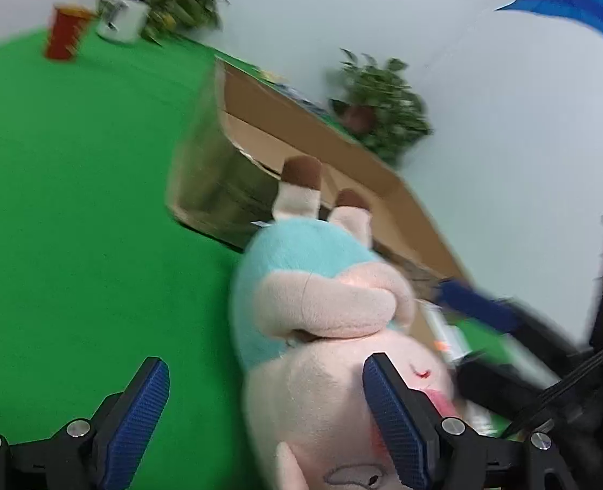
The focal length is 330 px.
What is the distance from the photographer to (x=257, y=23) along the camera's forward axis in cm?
105.6

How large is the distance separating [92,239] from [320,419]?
166 mm

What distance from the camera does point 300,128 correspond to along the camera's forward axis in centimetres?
59.9

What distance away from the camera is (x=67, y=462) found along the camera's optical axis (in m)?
0.045

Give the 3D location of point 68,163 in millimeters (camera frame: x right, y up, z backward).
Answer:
(-176, 67, -202)

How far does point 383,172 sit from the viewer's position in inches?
27.04

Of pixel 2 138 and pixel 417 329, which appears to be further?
pixel 417 329

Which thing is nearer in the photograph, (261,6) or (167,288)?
(167,288)

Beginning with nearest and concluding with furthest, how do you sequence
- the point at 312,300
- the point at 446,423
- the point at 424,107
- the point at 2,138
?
the point at 446,423, the point at 312,300, the point at 2,138, the point at 424,107

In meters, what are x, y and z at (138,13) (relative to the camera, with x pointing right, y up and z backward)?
(-0.341, 0.532, -0.538)

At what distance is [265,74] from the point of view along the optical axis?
1.139 m

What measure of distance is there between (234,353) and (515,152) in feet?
3.548

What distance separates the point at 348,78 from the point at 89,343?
1386mm

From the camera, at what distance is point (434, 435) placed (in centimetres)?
6.6

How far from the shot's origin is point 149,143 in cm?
29.6

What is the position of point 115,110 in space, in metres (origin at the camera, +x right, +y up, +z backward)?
(-0.201, 0.155, -0.303)

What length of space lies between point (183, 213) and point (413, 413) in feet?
0.740

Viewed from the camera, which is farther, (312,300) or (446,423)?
(312,300)

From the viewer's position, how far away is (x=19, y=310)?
0.114 m

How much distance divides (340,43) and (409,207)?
0.885 meters

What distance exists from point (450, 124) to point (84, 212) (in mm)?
1296

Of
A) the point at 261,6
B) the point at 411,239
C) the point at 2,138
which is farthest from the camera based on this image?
the point at 261,6

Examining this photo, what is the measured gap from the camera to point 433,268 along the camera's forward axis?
0.544 m
